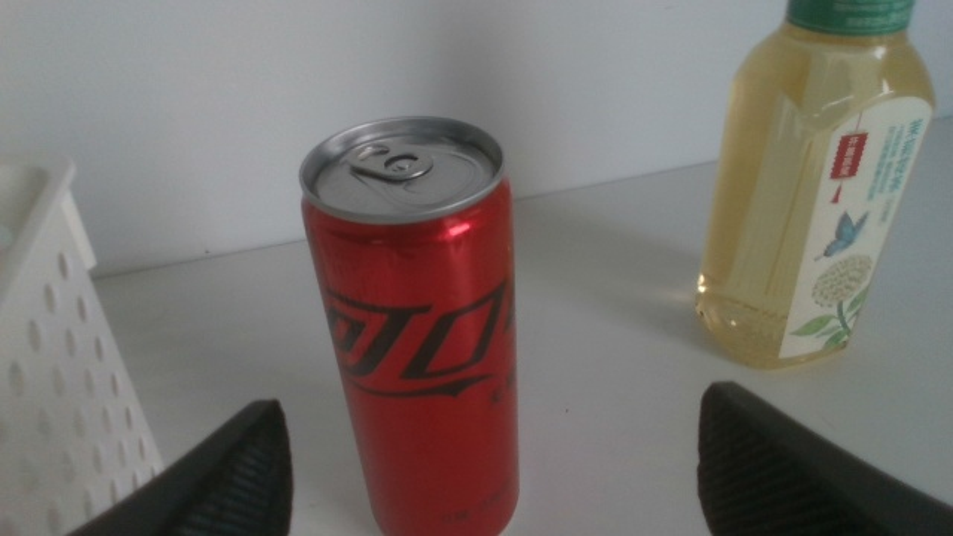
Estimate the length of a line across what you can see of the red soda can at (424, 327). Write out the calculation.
True size ≈ 5.3 cm
Endpoints: (331, 333), (514, 322)
Size in the image = √((514 − 331)² + (333 − 322)²) = 183 px
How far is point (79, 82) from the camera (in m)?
0.34
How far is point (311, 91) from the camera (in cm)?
37.8
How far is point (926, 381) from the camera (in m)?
0.30
